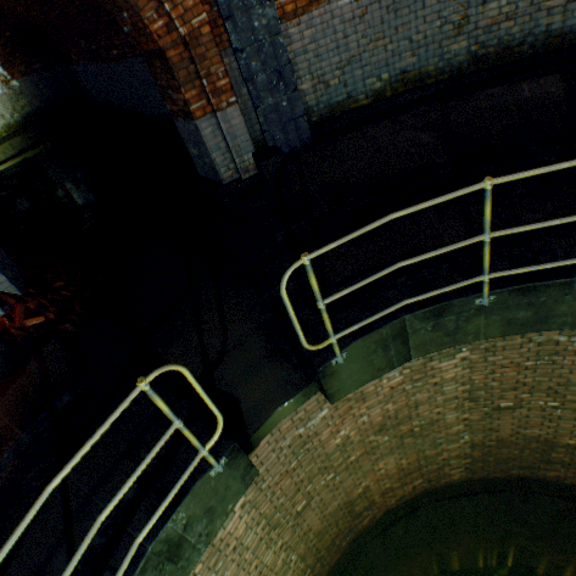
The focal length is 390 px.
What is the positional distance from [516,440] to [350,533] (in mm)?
3093

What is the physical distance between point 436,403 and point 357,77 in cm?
469

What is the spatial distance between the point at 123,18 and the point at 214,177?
8.14 ft

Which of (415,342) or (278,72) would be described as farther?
(278,72)

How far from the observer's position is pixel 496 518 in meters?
8.66

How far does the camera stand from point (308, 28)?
197 inches

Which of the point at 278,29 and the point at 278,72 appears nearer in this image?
the point at 278,29

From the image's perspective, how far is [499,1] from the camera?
194 inches

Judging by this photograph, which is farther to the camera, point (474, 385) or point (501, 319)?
point (474, 385)

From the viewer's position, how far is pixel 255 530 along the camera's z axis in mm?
4849

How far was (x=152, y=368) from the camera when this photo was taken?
434 centimetres

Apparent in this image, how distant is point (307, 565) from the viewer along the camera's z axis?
20.9 feet

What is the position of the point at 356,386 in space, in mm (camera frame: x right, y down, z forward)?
(670, 986, 4186)

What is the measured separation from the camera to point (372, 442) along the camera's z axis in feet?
19.0

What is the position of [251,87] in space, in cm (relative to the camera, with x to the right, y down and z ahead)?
(-51, -277, 511)

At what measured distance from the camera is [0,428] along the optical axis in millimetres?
4041

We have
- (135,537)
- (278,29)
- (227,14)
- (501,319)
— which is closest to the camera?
(135,537)

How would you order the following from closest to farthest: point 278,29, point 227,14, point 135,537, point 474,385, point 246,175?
point 135,537 < point 227,14 < point 278,29 < point 474,385 < point 246,175

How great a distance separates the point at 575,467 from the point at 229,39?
26.4 feet

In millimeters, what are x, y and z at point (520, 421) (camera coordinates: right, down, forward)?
(3234, 1847, 6061)

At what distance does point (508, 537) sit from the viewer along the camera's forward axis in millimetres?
9526

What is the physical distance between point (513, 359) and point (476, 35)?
423 centimetres

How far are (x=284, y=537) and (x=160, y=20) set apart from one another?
6852mm
